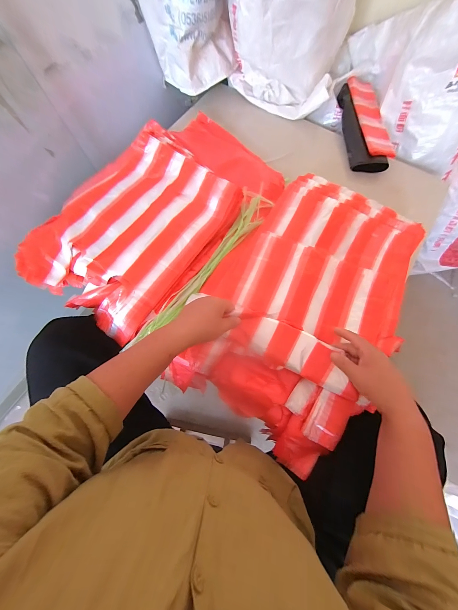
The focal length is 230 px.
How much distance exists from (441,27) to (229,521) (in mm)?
1003

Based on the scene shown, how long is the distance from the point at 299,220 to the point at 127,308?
0.41m

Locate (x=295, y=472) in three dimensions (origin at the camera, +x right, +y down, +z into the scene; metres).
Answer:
(0.122, 0.307, 0.424)

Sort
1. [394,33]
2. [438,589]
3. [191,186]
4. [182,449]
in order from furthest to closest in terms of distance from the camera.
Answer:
[394,33] > [191,186] > [182,449] > [438,589]

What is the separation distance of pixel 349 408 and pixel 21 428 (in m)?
0.48

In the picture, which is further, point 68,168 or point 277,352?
point 68,168

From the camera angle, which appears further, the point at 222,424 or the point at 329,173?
the point at 222,424

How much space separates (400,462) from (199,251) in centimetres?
49.1

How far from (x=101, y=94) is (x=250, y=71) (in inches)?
16.32

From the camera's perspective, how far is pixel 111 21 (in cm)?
52.4

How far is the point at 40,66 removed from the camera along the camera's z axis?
0.46m

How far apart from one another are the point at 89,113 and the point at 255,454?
0.87 m

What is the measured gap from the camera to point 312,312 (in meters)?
0.47

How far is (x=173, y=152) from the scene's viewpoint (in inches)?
21.90

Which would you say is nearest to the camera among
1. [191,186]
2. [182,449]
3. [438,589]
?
[438,589]

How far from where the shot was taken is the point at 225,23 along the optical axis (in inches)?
24.32

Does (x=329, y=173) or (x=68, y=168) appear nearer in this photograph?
(x=68, y=168)

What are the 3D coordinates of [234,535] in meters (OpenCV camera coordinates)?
(0.005, 0.242, 0.243)

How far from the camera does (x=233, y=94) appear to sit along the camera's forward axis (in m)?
0.74

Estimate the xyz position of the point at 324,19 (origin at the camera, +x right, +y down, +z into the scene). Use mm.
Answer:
(233, -699, 564)

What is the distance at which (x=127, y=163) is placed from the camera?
1.881 ft

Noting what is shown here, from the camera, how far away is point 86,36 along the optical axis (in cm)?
50.5

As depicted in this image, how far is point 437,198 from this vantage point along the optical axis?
24.58 inches
